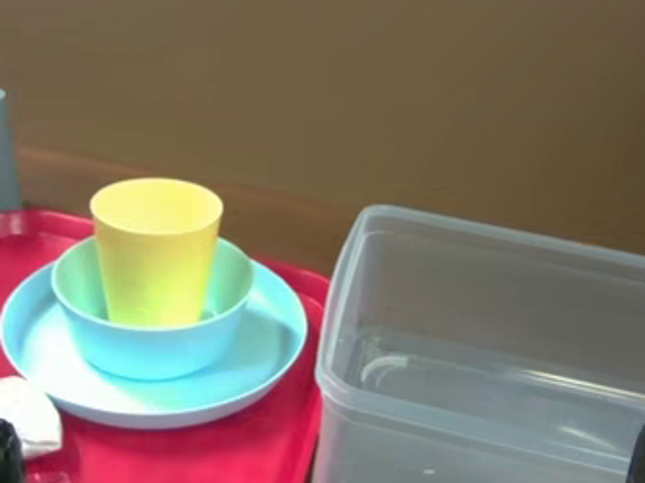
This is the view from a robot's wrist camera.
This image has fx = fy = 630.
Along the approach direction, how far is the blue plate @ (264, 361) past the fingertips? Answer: 9.6 in or so.
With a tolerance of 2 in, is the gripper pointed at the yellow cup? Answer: no
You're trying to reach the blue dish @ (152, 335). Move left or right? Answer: It's left for the blue dish.
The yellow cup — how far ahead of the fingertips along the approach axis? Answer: Around 9.2 in forward.
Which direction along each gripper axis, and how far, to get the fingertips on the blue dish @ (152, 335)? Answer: Move 3.6 in left, 4.8 in down and 8.1 in forward.
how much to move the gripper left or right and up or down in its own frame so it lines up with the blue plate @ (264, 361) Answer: Move 1.5 in left and 6.6 in down.
